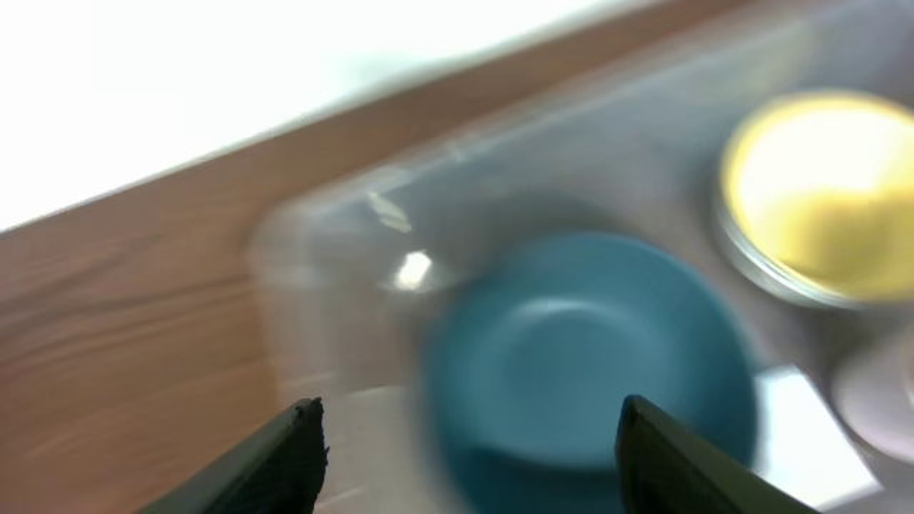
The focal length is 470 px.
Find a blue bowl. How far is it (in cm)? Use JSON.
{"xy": [591, 323], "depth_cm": 33.8}
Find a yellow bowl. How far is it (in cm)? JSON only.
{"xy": [817, 179], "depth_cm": 30.6}
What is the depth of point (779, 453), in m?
0.287
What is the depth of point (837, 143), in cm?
29.3
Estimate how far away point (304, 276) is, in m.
0.398
